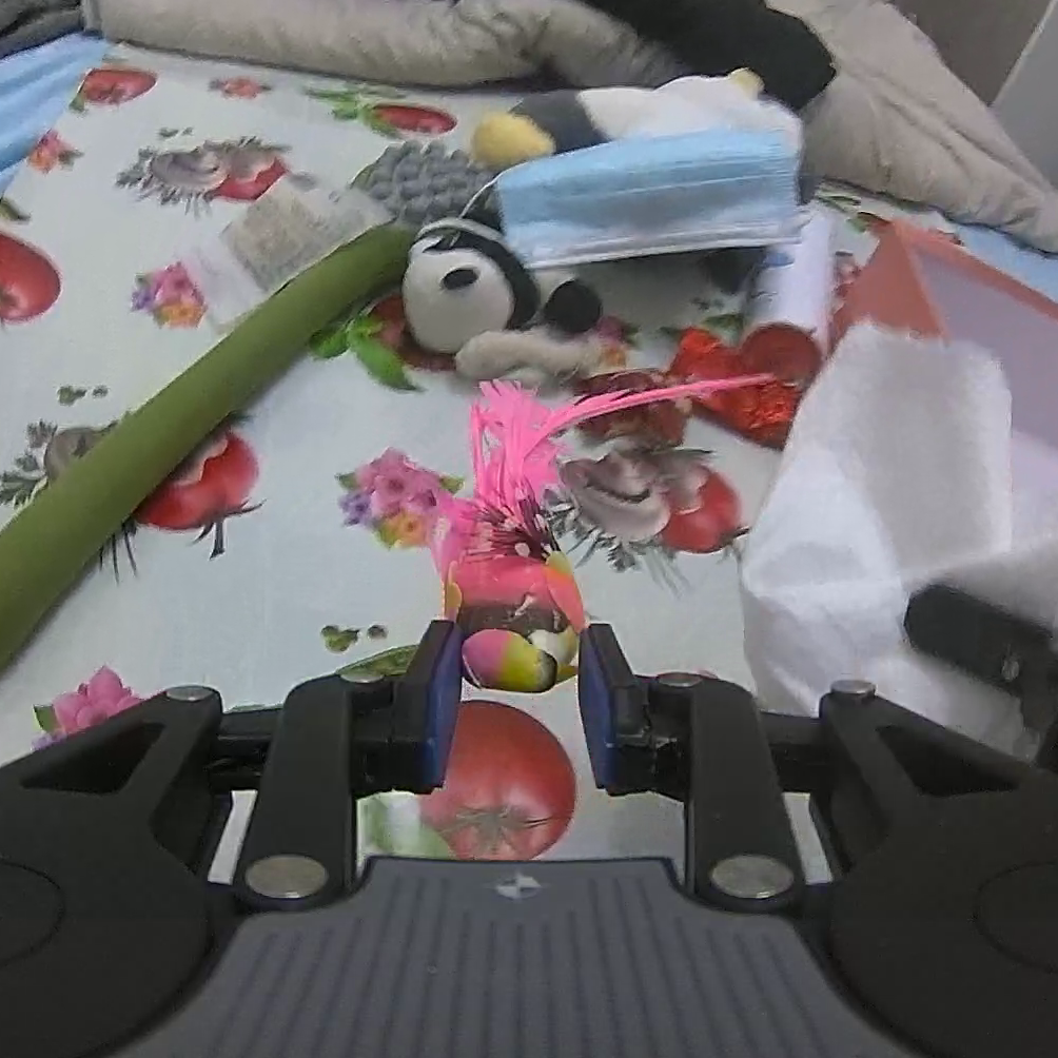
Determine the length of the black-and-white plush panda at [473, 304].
11.2 cm

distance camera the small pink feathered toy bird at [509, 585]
16.0 cm

